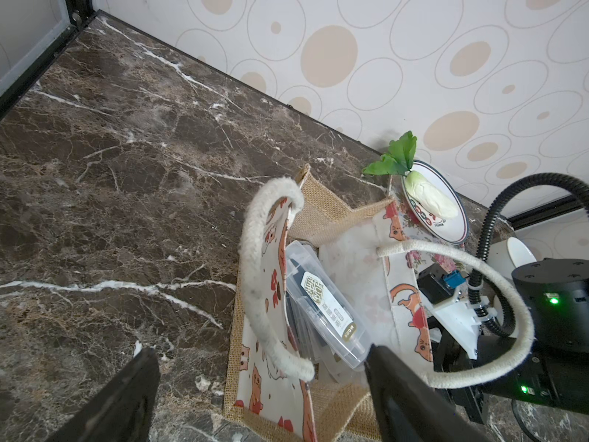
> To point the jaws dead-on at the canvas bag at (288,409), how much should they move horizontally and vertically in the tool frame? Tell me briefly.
Move 19 mm to the right and 109 mm down.
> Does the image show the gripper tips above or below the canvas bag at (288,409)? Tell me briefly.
In the image, the gripper tips are above the canvas bag at (288,409).
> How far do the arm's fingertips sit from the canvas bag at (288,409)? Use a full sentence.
The distance separating the canvas bag at (288,409) from the fingertips is 118 mm.
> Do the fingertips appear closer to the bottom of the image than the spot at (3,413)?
No.
